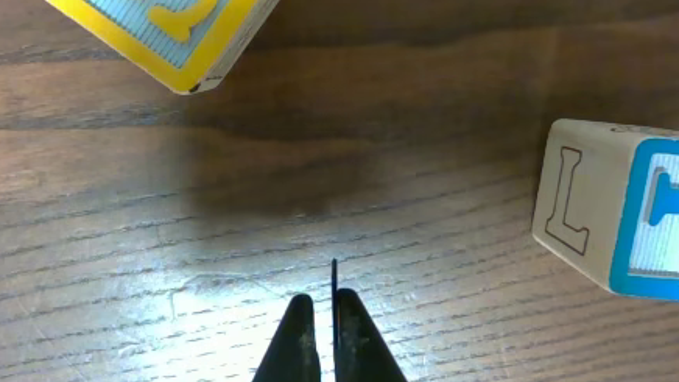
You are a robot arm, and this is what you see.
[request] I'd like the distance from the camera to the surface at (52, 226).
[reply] 11.6 cm
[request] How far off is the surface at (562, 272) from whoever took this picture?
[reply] 13.0 cm
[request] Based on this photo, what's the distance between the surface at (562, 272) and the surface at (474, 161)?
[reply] 3.7 cm
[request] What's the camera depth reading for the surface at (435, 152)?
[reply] 12.0 cm
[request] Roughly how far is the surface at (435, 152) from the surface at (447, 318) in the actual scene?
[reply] 4.2 cm
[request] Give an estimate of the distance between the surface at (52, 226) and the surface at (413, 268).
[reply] 8.7 cm
